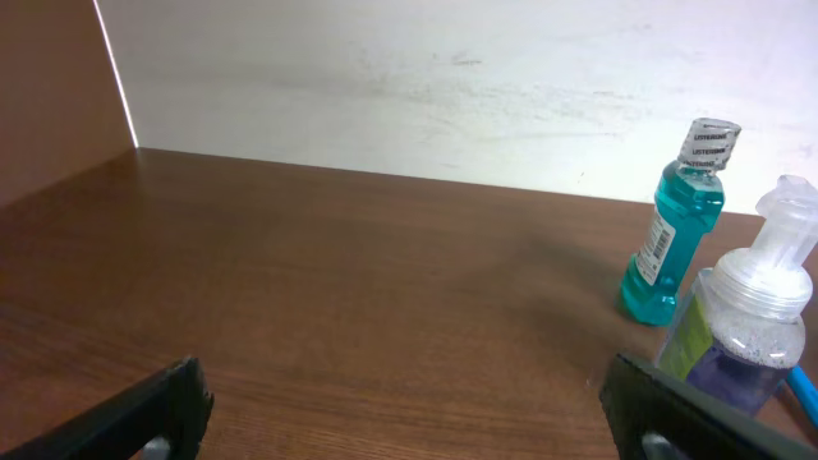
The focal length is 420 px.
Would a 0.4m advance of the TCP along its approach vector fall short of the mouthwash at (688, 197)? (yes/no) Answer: No.
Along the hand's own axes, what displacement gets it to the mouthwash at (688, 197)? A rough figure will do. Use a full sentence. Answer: The hand-frame displacement from the fingertips to the mouthwash at (688, 197) is 0.21m to the right, 0.04m down and 0.22m forward.
